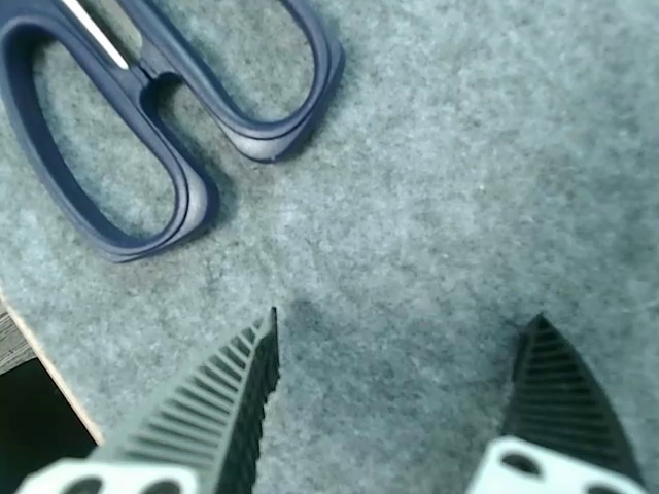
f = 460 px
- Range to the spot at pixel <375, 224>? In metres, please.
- ~0.115 metres
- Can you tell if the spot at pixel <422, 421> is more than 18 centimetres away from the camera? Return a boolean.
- false
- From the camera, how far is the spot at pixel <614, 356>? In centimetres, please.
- ~11.3 centimetres
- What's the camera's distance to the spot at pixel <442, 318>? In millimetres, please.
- ~116 millimetres
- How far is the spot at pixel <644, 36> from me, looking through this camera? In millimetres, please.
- ~102 millimetres
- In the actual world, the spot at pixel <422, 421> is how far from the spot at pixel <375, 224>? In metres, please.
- ~0.053 metres
